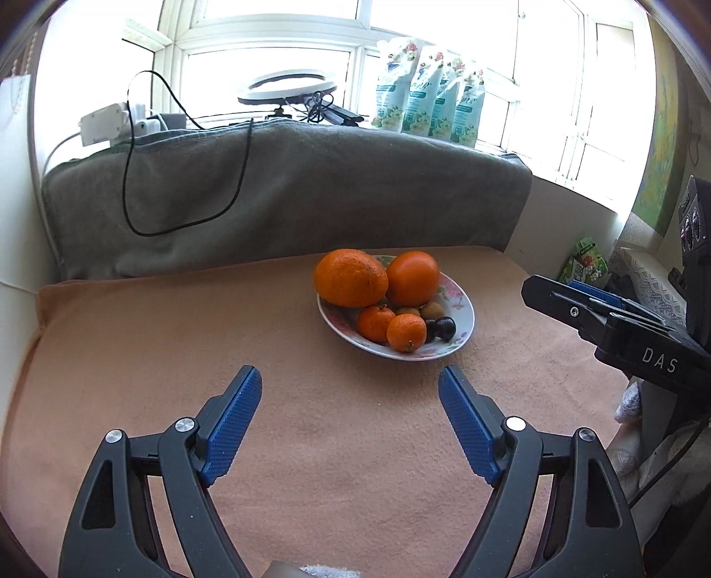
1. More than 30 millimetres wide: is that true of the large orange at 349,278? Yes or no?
Yes
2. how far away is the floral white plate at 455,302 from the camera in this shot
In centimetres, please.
31.5 centimetres
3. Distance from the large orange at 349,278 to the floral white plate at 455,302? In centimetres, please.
14.7 centimetres
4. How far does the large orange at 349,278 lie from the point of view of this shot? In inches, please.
9.8 inches
